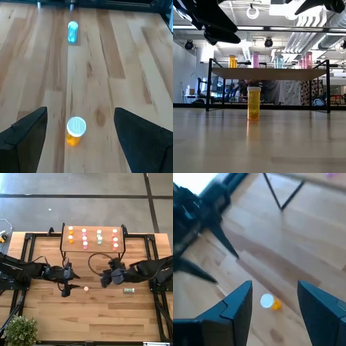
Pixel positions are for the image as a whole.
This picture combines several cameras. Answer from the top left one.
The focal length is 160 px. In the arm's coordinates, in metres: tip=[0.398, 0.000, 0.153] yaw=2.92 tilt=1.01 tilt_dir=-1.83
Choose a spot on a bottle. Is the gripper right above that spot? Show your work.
Bottle: pixel (76, 131)
Where the gripper would land: (71, 165)
Error right in the picture ≈ 0.003 m
Error up in the picture ≈ 0.030 m
Picture right, in the arm's axes = (cos(yaw), sin(yaw)) = (cos(2.92), sin(2.92)) = (-0.976, 0.220)
Picture up, in the arm's axes = (-sin(yaw), cos(yaw)) = (-0.220, -0.976)
Move = error right · picture right + error up · picture up = 0.003 · (-0.976, 0.220) + 0.030 · (-0.220, -0.976) = (-0.010, -0.029) m
Target = tip + move = (0.398, 0.000) + (-0.010, -0.029) = (0.388, -0.029) m
Distance to move = √((-0.010)² + (-0.029)²) = 0.031 m
Lined up (within 0.02 m)? 0.031 ≥ 0.02, so no
